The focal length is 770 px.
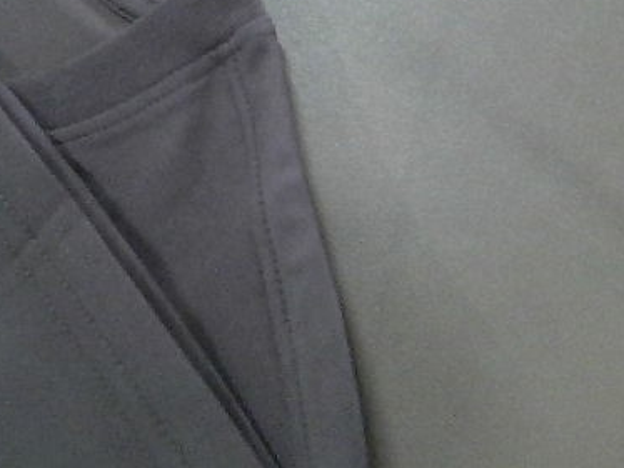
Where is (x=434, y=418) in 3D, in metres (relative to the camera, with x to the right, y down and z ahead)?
(0.027, 0.041, 0.177)

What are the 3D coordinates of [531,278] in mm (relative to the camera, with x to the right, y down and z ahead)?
(49, 10, 177)

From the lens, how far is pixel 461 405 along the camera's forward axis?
0.177 meters

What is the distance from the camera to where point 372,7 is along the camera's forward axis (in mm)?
187

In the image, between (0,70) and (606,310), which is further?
(0,70)

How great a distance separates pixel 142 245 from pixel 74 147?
0.031 meters

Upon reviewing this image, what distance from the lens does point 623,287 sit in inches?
6.89

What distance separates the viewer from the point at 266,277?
7.21 inches

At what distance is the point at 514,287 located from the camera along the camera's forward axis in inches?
6.99

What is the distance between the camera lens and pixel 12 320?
0.189 meters

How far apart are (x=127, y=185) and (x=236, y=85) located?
37mm

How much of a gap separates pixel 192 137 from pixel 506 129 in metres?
0.075

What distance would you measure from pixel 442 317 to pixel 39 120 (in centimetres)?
11.2

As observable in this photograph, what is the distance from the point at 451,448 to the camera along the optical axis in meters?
0.176

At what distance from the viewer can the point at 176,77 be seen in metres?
0.189

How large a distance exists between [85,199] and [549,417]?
0.120 metres

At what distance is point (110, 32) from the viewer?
19.3cm

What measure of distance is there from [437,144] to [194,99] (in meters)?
0.060

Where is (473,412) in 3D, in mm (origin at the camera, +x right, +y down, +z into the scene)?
(36, 40, 176)
